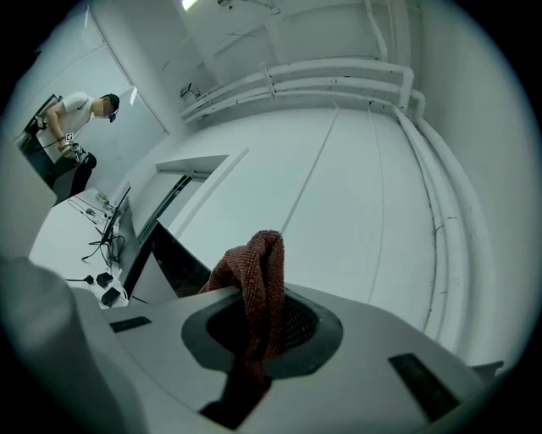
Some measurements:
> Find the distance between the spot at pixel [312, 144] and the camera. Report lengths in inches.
26.0 inches
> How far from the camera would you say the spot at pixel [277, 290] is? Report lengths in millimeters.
73 millimeters
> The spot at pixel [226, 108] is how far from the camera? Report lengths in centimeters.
182.3 centimeters
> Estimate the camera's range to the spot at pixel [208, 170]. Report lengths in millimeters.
1121 millimeters
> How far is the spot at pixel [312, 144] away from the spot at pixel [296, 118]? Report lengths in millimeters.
561 millimeters
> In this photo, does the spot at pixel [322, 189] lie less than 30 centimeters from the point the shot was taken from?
No
